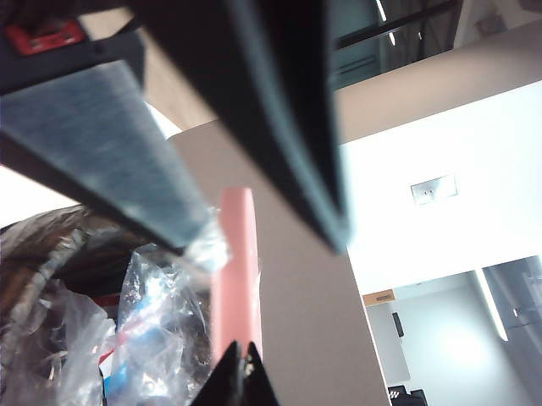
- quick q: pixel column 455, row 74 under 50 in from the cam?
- No
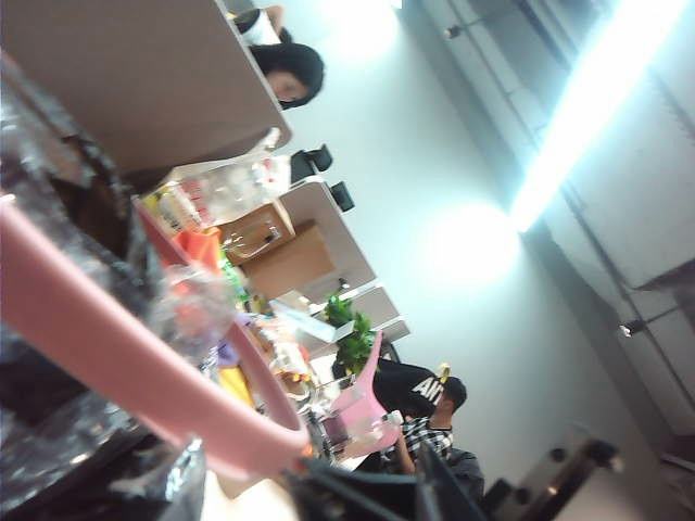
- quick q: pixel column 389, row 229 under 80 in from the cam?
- No
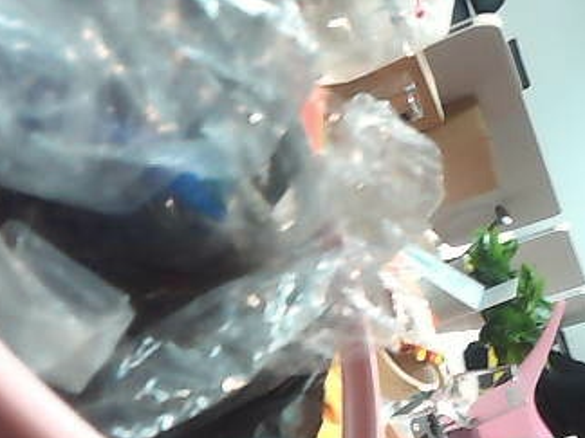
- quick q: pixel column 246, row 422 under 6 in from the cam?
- No
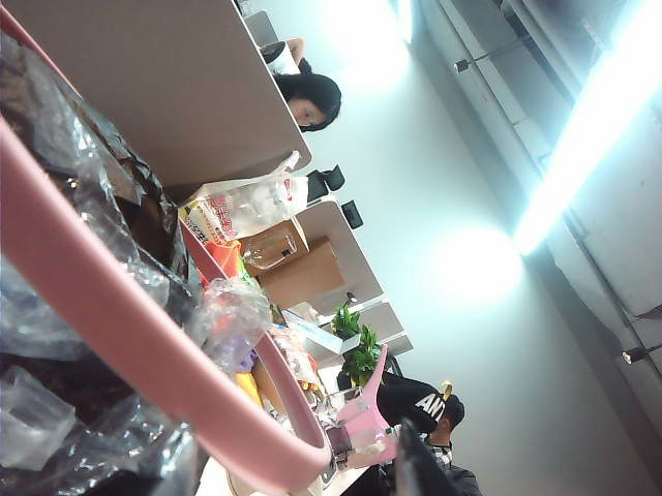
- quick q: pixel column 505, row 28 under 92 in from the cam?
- No
